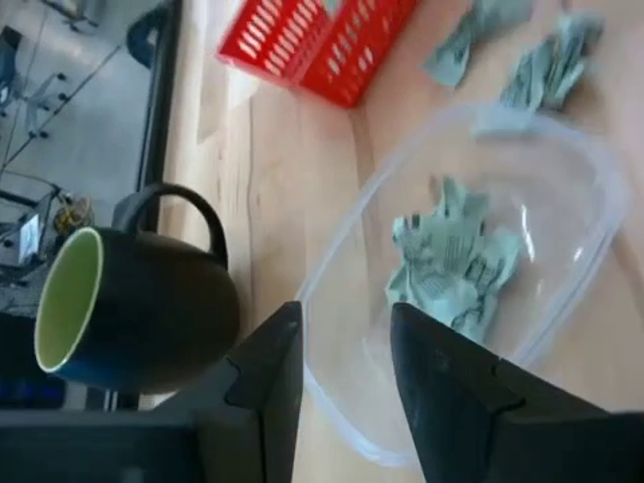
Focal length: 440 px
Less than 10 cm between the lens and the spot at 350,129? no
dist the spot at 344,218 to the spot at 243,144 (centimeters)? 13.9
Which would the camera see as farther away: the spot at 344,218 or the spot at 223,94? spot at 223,94
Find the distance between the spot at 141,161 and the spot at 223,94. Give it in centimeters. 11.3
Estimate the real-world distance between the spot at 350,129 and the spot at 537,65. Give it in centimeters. 11.6
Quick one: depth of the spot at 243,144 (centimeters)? 36.3
